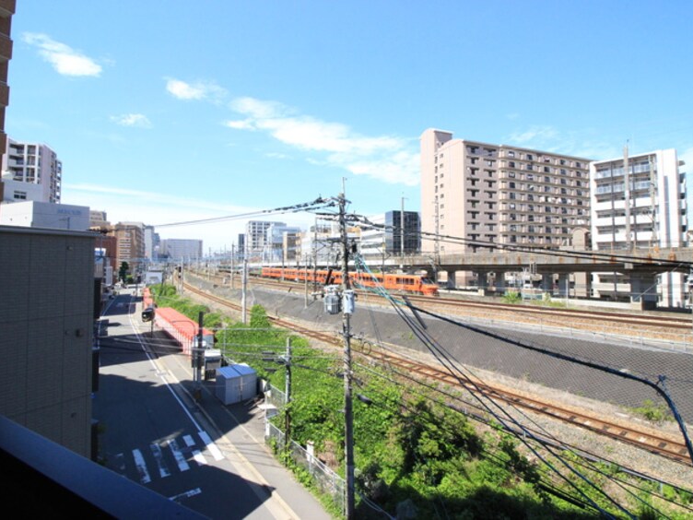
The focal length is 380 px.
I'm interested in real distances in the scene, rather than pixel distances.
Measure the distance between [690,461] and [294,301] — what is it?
85.7 ft

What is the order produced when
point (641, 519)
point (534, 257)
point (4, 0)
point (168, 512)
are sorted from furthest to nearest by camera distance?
point (534, 257) → point (4, 0) → point (641, 519) → point (168, 512)

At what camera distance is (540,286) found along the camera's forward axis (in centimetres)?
4817

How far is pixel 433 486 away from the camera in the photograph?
9376 millimetres

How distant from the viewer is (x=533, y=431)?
34.1 feet

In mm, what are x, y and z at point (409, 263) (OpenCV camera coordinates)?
(6604, 316, 39040)

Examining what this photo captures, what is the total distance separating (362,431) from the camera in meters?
11.7

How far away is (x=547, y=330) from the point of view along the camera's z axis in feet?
51.8

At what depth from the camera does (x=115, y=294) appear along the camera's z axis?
63.0 meters

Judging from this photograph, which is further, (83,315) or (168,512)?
(83,315)

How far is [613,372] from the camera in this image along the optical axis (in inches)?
172

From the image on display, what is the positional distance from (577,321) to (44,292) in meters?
19.8

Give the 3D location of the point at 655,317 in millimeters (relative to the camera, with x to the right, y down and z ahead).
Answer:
(14605, 2709, 17337)

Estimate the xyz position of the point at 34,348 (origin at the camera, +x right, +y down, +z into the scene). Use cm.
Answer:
(-717, 204, 897)

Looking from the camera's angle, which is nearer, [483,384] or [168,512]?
[168,512]

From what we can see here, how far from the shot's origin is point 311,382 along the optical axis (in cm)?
1602

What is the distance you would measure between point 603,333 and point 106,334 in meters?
34.2

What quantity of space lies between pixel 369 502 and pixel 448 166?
48.7 meters

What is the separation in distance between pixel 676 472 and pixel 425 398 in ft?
20.5

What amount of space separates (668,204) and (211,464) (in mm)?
44671

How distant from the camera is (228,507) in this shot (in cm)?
976

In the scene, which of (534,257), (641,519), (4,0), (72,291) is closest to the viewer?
(641,519)

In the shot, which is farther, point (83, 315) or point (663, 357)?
point (663, 357)
